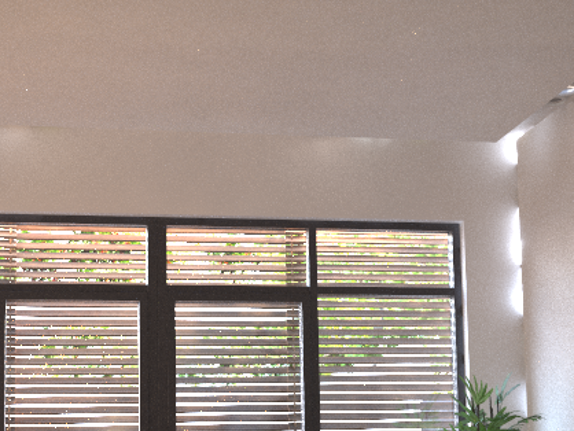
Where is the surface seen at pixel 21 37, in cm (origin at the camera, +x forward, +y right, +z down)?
(670, -143, -95)

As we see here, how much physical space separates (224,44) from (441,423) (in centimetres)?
358

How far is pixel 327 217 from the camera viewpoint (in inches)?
352

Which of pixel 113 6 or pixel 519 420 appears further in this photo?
pixel 519 420

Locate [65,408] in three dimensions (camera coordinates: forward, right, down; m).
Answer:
(8.49, -1.56, 1.36)

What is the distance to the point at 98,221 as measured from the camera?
8.73 metres

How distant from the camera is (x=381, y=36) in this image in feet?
22.2

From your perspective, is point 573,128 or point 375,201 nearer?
point 573,128

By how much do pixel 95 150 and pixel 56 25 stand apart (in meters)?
2.27

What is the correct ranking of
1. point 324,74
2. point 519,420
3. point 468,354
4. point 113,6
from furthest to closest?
point 468,354
point 519,420
point 324,74
point 113,6

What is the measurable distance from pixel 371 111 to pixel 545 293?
1856mm

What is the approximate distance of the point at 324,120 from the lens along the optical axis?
830cm

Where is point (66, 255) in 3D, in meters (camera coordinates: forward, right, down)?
(8.71, -1.57, 0.29)

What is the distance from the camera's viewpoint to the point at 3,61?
23.2ft

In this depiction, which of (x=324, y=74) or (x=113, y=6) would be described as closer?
(x=113, y=6)

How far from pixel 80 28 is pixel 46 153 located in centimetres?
224

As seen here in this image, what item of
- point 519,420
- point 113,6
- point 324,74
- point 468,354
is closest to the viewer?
point 113,6

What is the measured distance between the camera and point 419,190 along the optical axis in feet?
29.9

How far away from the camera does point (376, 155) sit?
9.11 m

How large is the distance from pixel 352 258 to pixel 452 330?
0.93 meters

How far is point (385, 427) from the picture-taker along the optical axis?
8865 mm

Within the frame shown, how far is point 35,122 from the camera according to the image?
8262 millimetres

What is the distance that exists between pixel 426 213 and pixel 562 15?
2.82m
